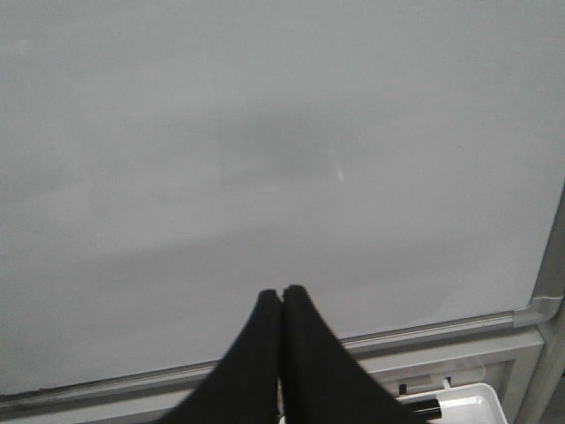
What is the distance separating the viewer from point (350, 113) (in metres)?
0.202

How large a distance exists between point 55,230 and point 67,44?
104 mm

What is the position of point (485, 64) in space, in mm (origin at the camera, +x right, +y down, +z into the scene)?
(88, -61, 191)

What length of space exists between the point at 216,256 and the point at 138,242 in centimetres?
4.5

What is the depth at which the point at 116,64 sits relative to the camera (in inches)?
7.03

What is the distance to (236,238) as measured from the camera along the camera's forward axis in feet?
0.806

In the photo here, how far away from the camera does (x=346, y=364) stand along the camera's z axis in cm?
7.8

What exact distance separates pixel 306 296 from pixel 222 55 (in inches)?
4.53

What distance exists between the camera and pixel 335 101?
0.647 feet

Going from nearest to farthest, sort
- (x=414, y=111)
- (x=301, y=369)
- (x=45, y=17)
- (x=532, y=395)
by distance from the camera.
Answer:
(x=301, y=369), (x=45, y=17), (x=414, y=111), (x=532, y=395)

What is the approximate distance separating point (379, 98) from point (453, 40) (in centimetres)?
3.8

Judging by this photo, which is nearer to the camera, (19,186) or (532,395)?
(19,186)

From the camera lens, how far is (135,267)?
0.254 m

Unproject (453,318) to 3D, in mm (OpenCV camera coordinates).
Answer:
(120, 83, 313)

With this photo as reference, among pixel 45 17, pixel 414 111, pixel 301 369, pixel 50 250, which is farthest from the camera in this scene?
pixel 50 250

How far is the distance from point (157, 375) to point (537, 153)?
29.6cm

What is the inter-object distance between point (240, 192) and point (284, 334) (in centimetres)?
14.1

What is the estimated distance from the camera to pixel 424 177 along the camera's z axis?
22.9cm

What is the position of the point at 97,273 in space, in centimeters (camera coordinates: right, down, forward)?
(-11.0, 4.1, 25.5)

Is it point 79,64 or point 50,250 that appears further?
point 50,250

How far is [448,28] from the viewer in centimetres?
17.9

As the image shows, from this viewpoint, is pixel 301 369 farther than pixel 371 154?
No

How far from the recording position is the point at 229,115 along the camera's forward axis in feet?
0.647
